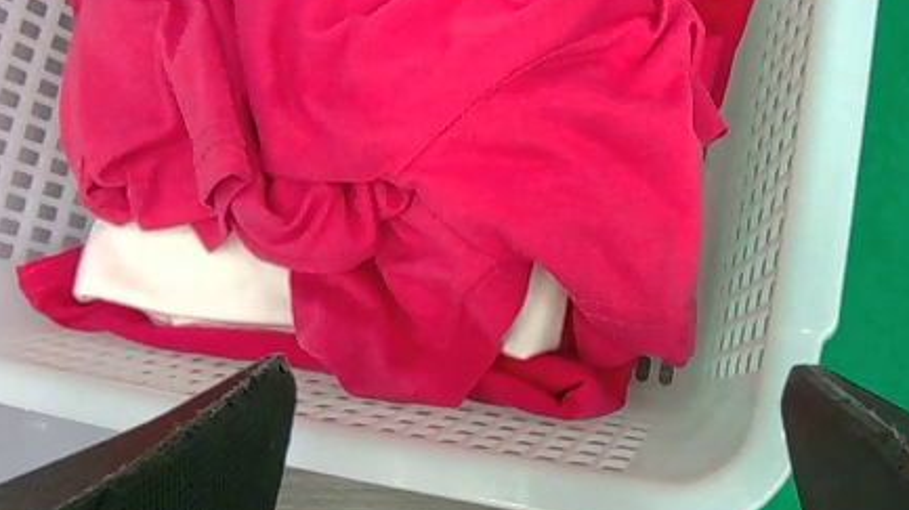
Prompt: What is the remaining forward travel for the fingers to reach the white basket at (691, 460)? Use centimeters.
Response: Roughly 3.4 centimeters.

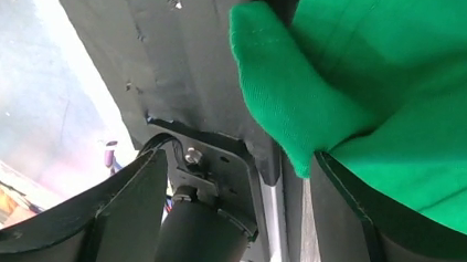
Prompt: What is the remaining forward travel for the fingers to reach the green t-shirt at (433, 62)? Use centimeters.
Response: Roughly 1.8 centimeters.

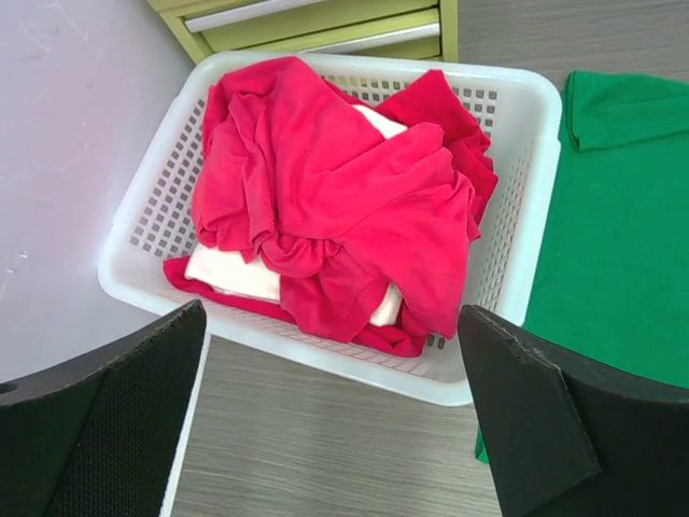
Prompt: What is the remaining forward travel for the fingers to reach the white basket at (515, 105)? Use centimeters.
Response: Roughly 23.4 centimeters.

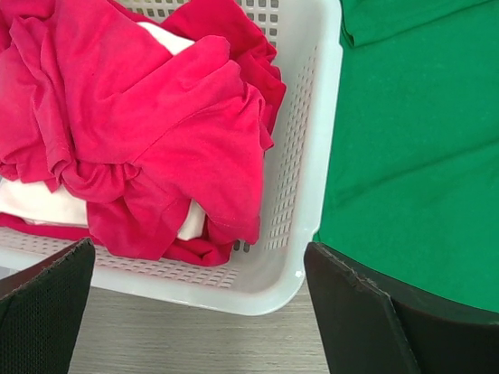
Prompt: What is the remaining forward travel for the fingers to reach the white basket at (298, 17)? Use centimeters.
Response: Roughly 22.6 centimeters.

